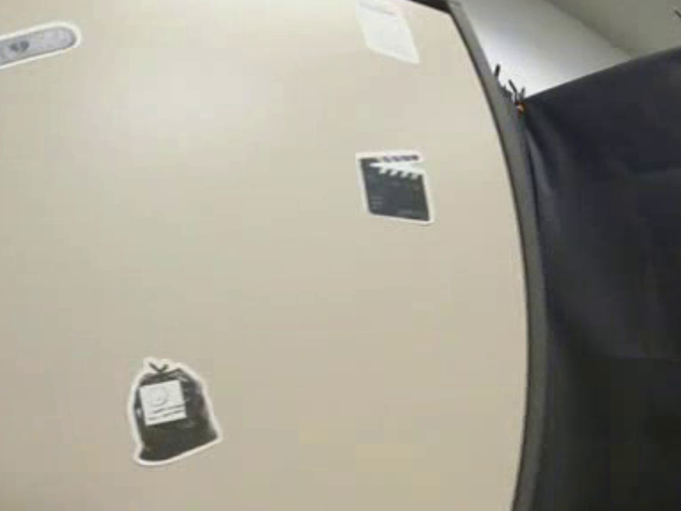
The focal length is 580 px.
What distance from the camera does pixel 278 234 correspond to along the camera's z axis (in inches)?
11.09

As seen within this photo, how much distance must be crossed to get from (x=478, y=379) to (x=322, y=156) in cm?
15.8

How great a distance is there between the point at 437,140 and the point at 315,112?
0.265ft

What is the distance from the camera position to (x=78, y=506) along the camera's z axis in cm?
20.3

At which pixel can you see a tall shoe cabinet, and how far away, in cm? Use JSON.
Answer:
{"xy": [204, 267], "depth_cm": 25.9}

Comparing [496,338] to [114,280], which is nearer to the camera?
[114,280]

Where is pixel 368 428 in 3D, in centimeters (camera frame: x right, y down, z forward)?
(1.8, 9.5, 28.0)

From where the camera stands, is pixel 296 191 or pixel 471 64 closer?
pixel 296 191

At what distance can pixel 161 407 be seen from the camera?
0.764 feet

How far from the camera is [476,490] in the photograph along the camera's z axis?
0.307m

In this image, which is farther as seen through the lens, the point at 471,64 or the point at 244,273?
the point at 471,64

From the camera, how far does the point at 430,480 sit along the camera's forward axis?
293 millimetres

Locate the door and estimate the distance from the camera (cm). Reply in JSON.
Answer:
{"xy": [172, 414], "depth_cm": 23.4}

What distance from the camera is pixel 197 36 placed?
0.980 ft

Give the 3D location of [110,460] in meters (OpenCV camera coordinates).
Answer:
(-0.094, 0.099, 0.216)

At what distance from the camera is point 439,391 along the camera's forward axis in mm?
305

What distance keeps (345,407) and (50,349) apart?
14.4cm

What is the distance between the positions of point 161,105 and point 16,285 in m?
0.127

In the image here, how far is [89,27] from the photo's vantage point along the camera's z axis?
272mm
